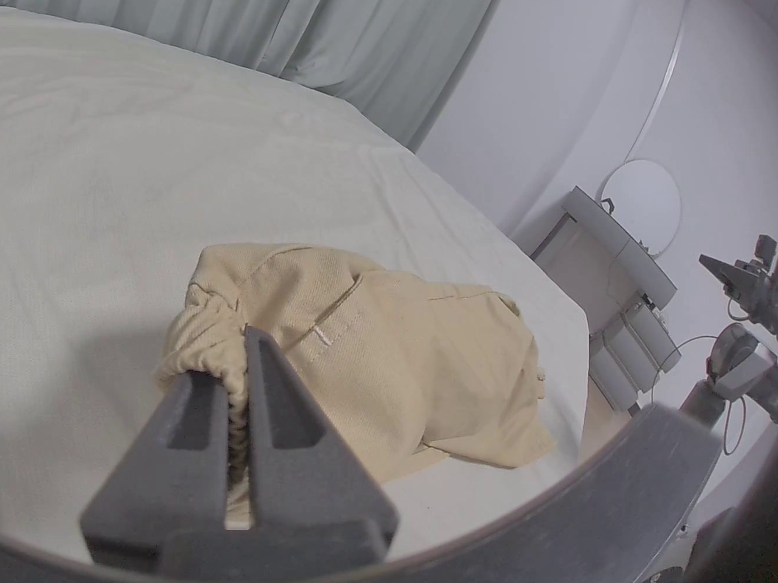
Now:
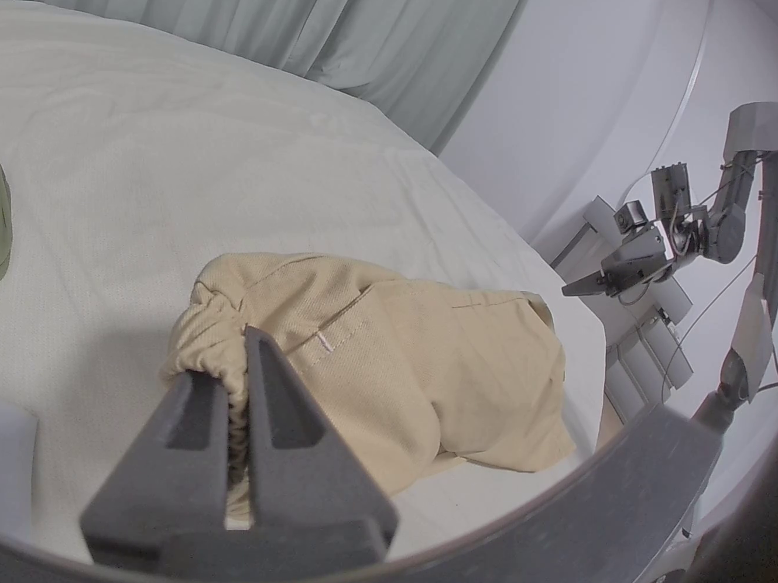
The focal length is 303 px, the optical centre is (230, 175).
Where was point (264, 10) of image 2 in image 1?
[237, 11]
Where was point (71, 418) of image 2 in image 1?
[22, 423]
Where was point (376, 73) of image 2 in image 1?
[351, 71]
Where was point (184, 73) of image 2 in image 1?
[153, 76]
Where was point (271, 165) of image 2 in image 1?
[237, 166]
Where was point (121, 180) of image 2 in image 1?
[79, 186]
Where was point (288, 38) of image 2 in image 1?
[261, 39]
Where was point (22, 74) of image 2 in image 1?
out of view
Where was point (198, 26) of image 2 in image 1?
[171, 28]
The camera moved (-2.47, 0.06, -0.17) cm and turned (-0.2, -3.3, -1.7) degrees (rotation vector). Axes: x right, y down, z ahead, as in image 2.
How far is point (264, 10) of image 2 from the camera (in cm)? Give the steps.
Match in image 1: (237, 11)
Lens distortion: too large to triangulate
Depth ≈ 112.2 cm
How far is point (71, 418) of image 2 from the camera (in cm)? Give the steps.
Match in image 1: (22, 423)
Lens distortion: too large to triangulate
Depth ≈ 12.5 cm
